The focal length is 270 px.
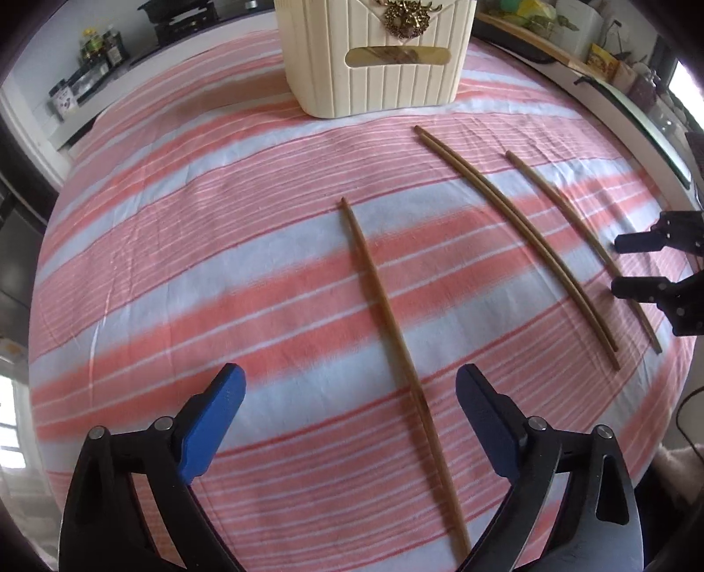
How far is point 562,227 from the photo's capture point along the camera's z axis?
0.505 ft

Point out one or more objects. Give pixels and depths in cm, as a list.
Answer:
- single chopstick (387,317): 13.1 cm
- desk (176,247): 14.9 cm
- cream ribbed holder (379,57): 15.7 cm

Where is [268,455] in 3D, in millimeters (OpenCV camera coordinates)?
(-38, 76, 105)

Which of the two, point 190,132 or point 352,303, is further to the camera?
point 190,132

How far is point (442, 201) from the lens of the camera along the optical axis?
0.158 meters

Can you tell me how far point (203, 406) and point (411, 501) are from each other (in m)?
0.099

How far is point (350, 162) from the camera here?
17.1 cm

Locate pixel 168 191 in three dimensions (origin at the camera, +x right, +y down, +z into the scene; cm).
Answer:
(-14.3, -7.9, 16.9)

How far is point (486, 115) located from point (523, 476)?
0.291 metres

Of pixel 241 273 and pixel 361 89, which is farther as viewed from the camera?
pixel 361 89

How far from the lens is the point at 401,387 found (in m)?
0.118

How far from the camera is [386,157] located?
0.173 meters

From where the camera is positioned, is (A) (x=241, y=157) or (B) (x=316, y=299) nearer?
(B) (x=316, y=299)

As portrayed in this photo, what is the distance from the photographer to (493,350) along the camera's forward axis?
123 millimetres

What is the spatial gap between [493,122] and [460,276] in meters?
0.187

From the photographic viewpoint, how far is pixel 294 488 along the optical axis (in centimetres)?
9.9

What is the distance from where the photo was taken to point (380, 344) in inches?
4.96
